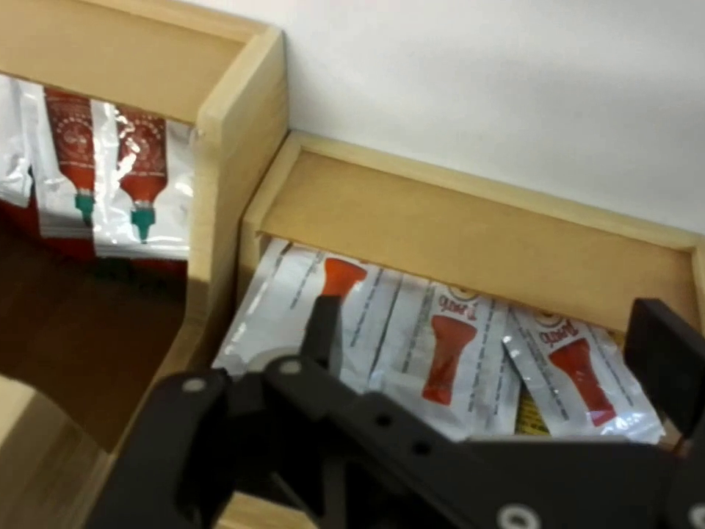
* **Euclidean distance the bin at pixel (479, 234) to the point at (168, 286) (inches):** 7
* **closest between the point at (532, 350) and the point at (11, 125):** point at (532, 350)
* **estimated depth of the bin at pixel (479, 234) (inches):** 7
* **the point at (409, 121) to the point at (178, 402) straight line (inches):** 5
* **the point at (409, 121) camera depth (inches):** 8
